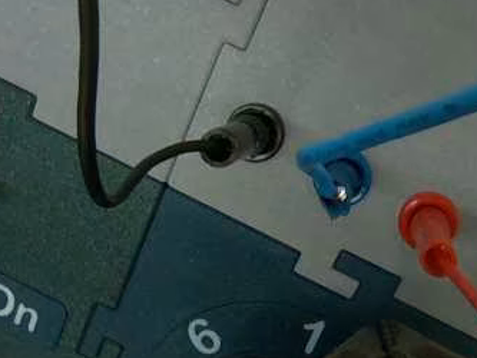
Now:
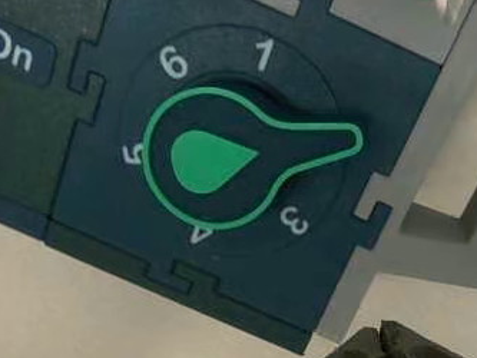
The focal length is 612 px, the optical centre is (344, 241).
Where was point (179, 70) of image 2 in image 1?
[210, 346]
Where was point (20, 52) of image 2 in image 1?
[25, 310]
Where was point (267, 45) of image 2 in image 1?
[317, 326]
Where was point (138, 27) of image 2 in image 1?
[165, 296]
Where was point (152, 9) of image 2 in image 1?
[183, 278]
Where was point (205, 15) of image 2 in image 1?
[245, 289]
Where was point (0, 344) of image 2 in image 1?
out of view
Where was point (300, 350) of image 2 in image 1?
out of view
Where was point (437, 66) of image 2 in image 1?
out of view
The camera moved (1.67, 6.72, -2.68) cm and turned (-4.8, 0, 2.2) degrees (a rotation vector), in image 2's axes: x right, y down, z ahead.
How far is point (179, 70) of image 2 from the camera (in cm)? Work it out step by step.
In image 1: (210, 346)
Lens distortion: small
Corrected for the turn = (210, 346) rotated by (4.8, 0, -2.2) degrees = (215, 299)
Shift in y = 299 - 70 = 229 px
Pixels from centre = 299 - 241 = 58 px
Depth = (focal length · move down - pixels from centre · move ahead) / shift = (612 · 6.72 - 58 · (-2.68)) / 229 = (4112.64 - (-155.44)) / 229 = 4268.08 / 229 = 18.6 cm
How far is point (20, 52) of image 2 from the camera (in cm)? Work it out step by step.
In image 1: (25, 310)
Lens distortion: small
Corrected for the turn = (25, 310) rotated by (4.8, 0, -2.2) degrees = (29, 271)
Shift in y = 271 - 52 = 219 px
Pixels from centre = 271 - 241 = 30 px
Depth = (focal length · move down - pixels from centre · move ahead) / shift = (612 · 6.72 - 30 · (-2.68)) / 219 = (4112.64 - (-80.4)) / 219 = 4193.04 / 219 = 19.1 cm
